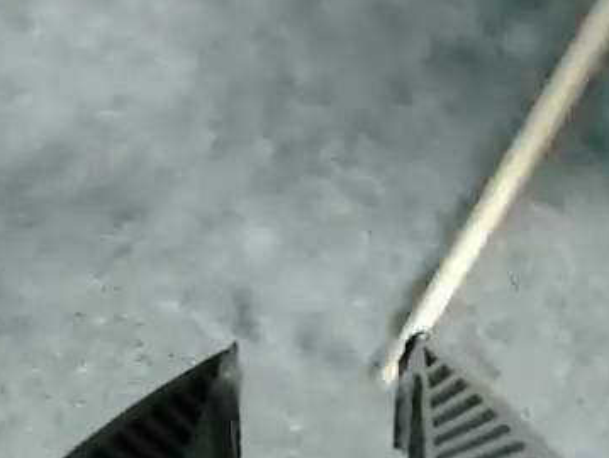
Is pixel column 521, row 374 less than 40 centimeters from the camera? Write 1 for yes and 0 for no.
1
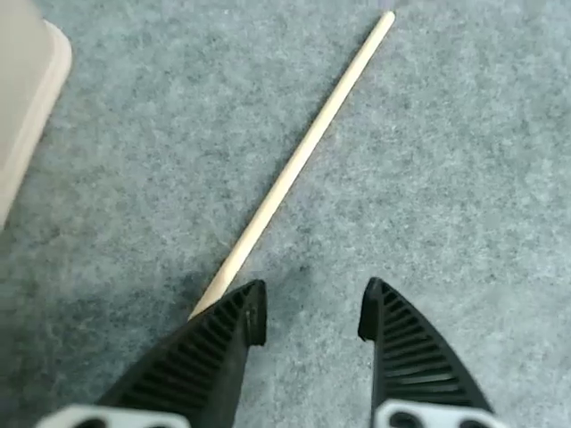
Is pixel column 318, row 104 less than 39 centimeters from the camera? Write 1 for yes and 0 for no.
1
